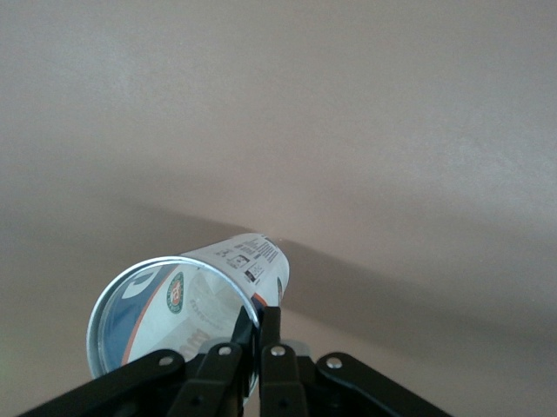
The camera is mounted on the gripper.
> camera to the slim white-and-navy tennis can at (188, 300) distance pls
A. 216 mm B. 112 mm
A
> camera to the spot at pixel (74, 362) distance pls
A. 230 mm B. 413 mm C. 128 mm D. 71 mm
B
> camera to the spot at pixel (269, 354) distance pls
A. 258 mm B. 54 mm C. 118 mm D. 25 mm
C
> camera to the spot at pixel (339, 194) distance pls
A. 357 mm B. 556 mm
A
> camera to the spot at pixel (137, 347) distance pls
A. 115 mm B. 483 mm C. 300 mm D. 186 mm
D
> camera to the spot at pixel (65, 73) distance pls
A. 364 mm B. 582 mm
A
